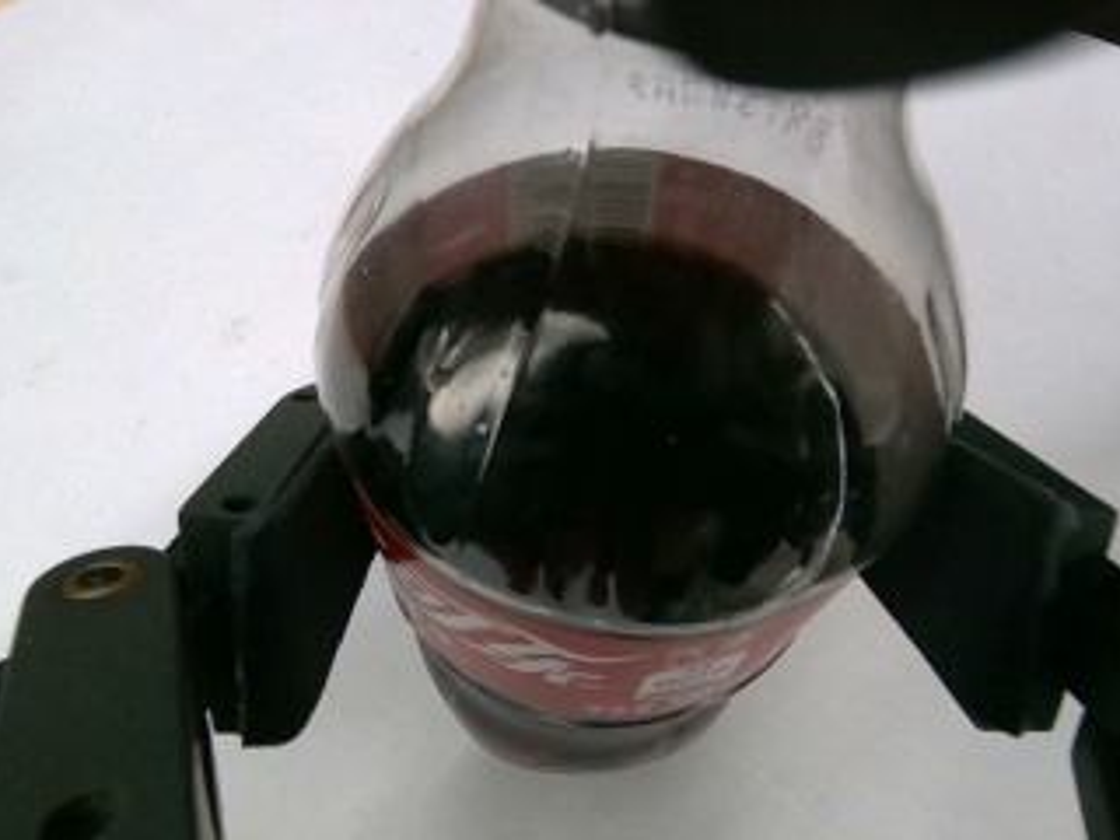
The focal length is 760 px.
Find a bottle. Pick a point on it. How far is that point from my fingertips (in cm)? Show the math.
Where the fingertips would meet: at (621, 463), depth ~ 11.2 cm
Bottle: at (642, 348), depth ~ 6.7 cm
Ahead = object depth - fingertip depth = 6.7 - 11.2 = -4.5 cm
Right of the fingertips ~ -0.3 cm
Down from the fingertips ~ -1.3 cm
Distance = sqrt(ahead**2 + right**2 + down**2) = sqrt((-4.5)**2 + (-0.3)**2 + (-1.3)**2) = 4.7 cm
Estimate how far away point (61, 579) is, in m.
0.070
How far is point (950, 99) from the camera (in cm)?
33.5
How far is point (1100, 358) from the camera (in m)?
0.260
